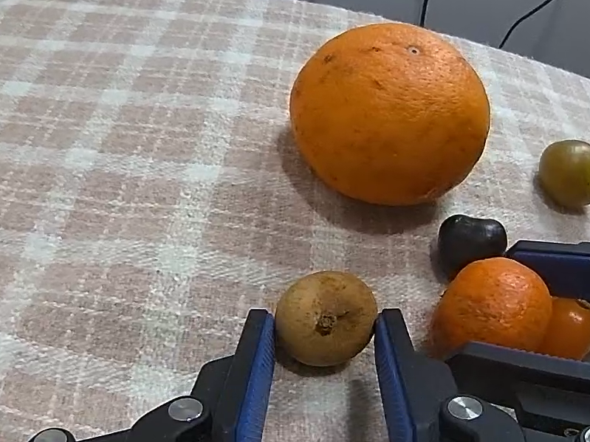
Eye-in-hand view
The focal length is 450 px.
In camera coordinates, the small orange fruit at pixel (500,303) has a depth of 4.5 inches.
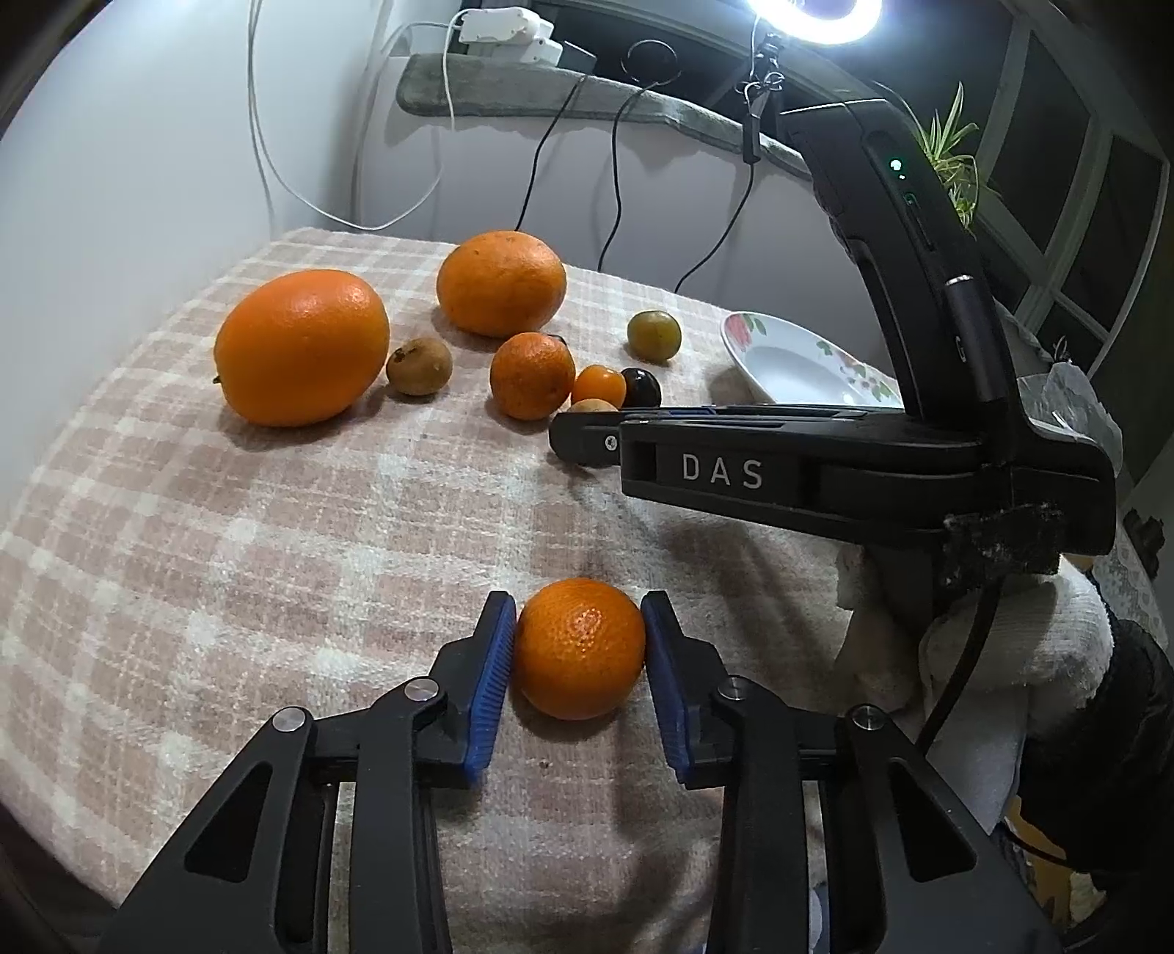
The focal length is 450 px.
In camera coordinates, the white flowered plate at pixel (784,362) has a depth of 11.8 inches.
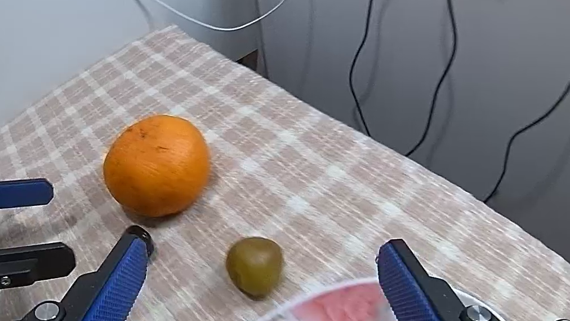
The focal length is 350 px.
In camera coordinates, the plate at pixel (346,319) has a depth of 6.1 inches.
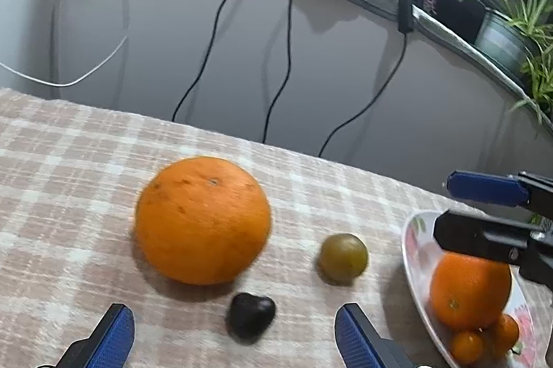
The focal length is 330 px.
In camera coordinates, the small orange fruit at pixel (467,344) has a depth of 6.4 inches.
